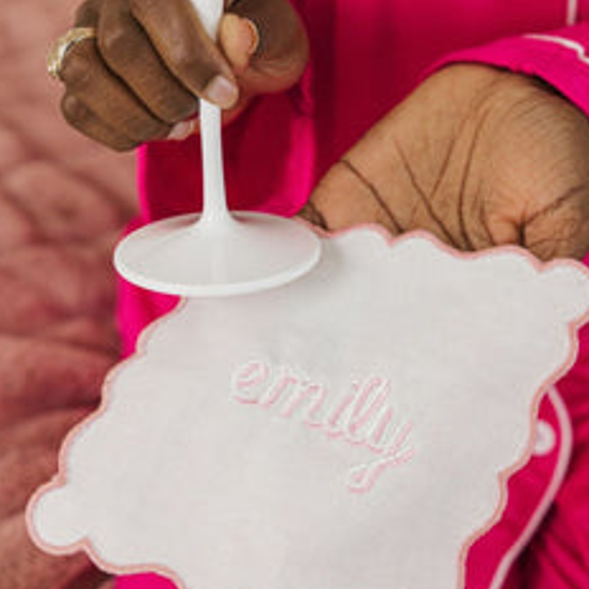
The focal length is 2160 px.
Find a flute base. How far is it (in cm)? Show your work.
Location: (217, 255)
Endpoints: (115, 262), (318, 247)
Apparent size = √((318 - 115)² + (262 - 247)²) = 204 px
True size ≈ 6.8 cm
Distance = focal length · true size / apparent size = 2160 · 6.8 / 204 = 72.0 cm
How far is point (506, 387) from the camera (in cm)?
69.0
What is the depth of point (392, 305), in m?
0.72
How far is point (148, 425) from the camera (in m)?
0.70
